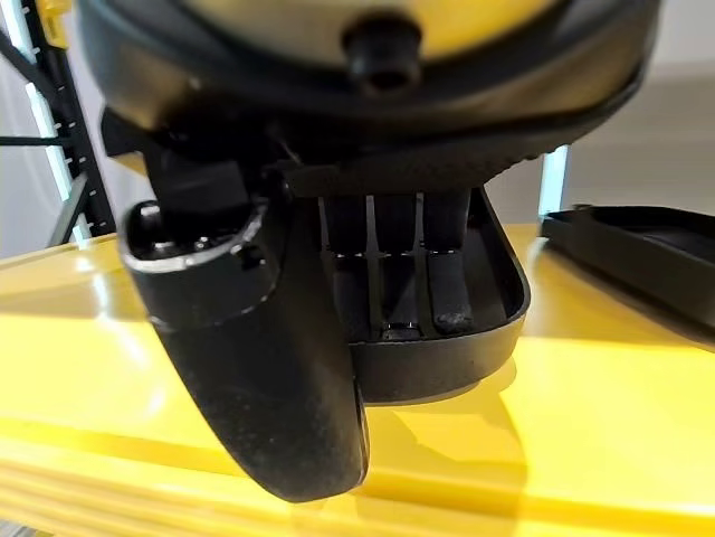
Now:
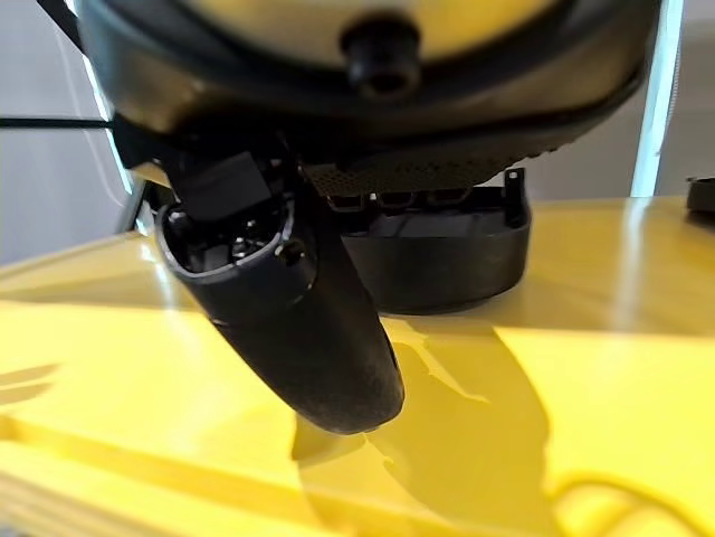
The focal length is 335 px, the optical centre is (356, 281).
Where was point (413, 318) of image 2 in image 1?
hidden
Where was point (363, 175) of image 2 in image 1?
on the gripper
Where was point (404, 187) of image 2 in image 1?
on the gripper
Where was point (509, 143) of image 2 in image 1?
on the gripper
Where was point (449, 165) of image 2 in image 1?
on the gripper
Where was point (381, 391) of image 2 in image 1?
on the gripper
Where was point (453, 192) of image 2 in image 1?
on the gripper
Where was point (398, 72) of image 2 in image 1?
on the gripper
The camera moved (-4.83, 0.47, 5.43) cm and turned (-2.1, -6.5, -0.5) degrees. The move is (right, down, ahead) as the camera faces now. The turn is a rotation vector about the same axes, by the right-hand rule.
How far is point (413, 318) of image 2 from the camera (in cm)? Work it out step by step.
Same point in image 1: hidden, so can't triangulate
Depth by eye ≈ 17.8 cm
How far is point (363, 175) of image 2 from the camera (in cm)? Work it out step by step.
Same point in image 1: it moves with the camera, so can't triangulate
Depth by eye ≈ 7.1 cm
